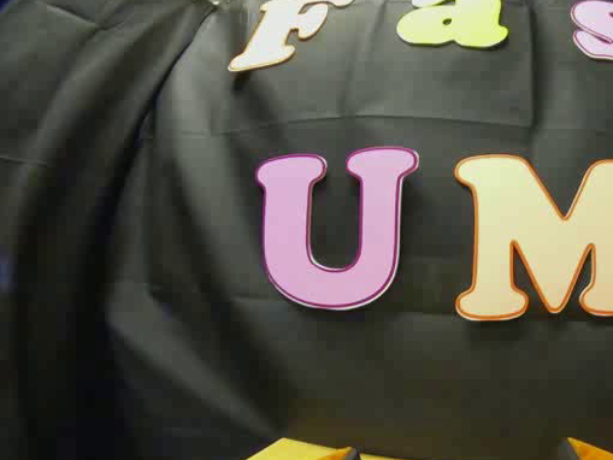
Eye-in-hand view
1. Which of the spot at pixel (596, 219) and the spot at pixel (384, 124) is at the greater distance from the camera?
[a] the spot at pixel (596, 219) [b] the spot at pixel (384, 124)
[b]
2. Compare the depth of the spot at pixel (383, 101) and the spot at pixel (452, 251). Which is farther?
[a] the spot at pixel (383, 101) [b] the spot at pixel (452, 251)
[a]
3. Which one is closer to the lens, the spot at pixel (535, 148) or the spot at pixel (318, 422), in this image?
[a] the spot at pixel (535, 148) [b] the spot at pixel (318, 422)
[a]
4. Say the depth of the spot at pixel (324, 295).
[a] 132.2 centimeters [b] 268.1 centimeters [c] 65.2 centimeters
[c]
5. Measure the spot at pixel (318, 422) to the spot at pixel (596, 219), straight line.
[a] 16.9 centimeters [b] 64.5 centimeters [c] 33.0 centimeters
[b]
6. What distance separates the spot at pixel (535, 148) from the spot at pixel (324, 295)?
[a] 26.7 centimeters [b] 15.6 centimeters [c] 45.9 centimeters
[c]
